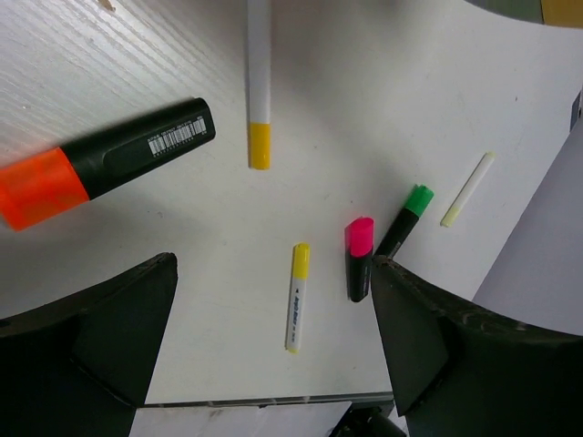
Input: Compare the depth of the orange-capped highlighter at pixel 109,162 and point 491,299. Which is farther?
Output: point 491,299
Input: how far away is point 194,100 from the camera in this shot
Measure in centimeters.
Output: 18.7 cm
Input: Quick one: point 557,277 nearer the lens than point 160,385?
Output: nope
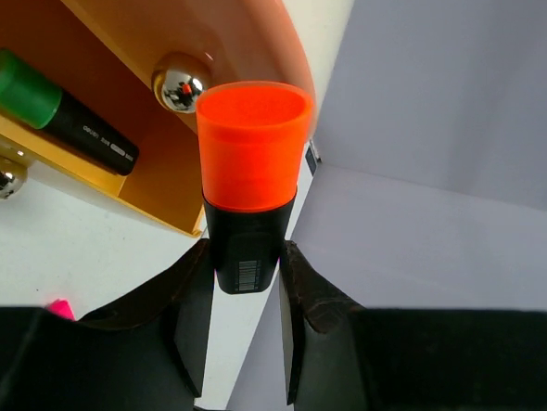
Input: Compare the depth of the green-capped highlighter at pixel 53,110 and point 424,288. Which is farther?
Output: point 424,288
Input: how far away is the orange cap at pixel 250,158 from the camera in this shot
Measure in centimeters.
Output: 8.8 cm
Input: Quick one: point 153,393 nearer the lens than point 322,272?
Output: yep
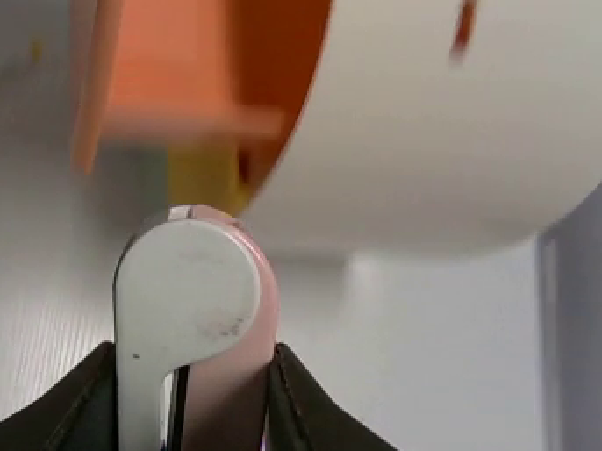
Input: Compare the depth of the small pink-white eraser at pixel 190,378 and point 60,107. Which is farther?
Output: point 60,107
Input: how far away is point 504,141 from the camera in this shot
Measure in centimeters.
Output: 29.5 cm
Input: Quick one: point 85,367 nearer the lens than point 339,329?
Output: yep
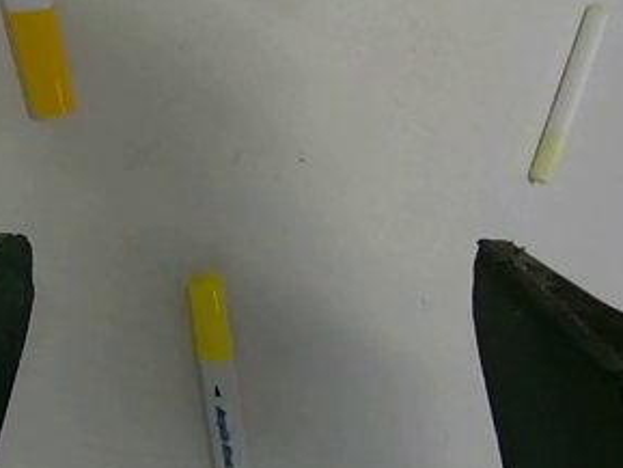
Input: Compare the depth of point 378,369 and the yellow cap at pixel 212,320. Which is farther?
Output: point 378,369
Input: how far away is point 132,350 from the camera in this shot
Measure in centimeters.
Output: 28.7 cm
Input: Quick one: point 356,281 nearer the lens than point 212,445?
Output: nope
